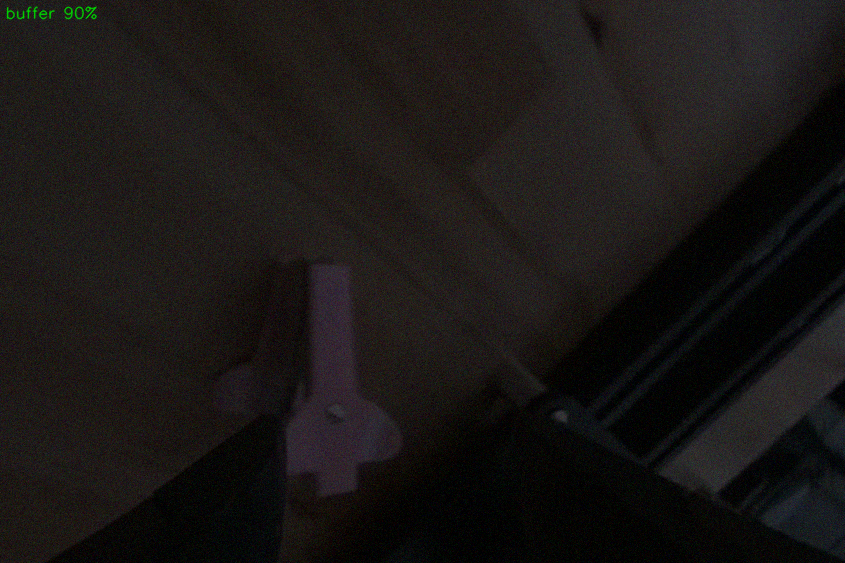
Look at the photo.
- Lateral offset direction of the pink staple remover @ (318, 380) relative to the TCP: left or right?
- Left.
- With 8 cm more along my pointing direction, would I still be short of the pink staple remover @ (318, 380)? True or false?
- False.
